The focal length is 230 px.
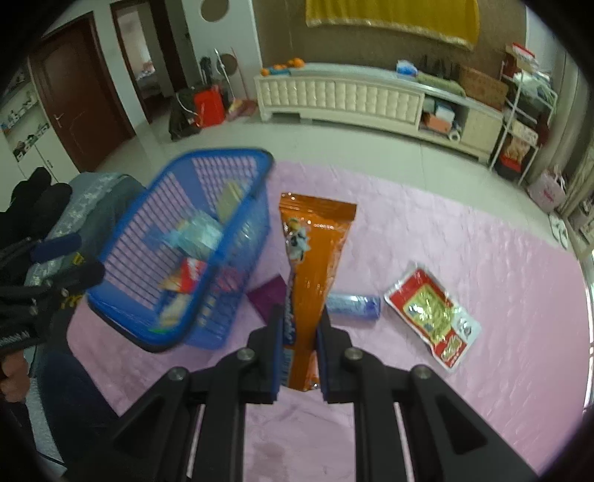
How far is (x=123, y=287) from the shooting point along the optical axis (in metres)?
0.23

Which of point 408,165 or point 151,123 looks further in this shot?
point 151,123

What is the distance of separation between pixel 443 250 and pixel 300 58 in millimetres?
1789

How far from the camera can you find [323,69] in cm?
109.4

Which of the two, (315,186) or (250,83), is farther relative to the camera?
(250,83)

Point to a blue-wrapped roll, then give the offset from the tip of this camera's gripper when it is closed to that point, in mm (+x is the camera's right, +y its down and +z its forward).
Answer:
(354, 306), offset (66, 30, 134)

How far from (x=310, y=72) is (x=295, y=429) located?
62.90 inches

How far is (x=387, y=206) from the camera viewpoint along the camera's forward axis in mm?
373

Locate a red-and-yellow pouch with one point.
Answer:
(432, 315)

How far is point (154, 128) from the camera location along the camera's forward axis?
76.45 inches

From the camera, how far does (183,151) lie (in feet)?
4.74

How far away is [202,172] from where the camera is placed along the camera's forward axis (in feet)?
1.06

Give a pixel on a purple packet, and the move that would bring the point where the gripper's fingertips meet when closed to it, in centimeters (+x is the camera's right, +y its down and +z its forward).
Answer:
(269,297), offset (-3.9, 2.3, 16.4)

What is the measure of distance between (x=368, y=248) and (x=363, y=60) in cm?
163.4

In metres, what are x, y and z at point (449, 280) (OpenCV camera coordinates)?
(0.227, 0.043, 0.286)

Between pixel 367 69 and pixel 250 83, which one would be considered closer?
pixel 367 69

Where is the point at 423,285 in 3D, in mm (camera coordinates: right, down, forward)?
(172, 47, 279)

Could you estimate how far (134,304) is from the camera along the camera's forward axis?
248 millimetres

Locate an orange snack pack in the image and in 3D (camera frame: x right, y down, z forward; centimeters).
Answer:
(315, 260), at (0.8, 0.4, 10.3)

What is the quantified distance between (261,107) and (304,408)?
176.7 centimetres

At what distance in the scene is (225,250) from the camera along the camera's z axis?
7.65 inches
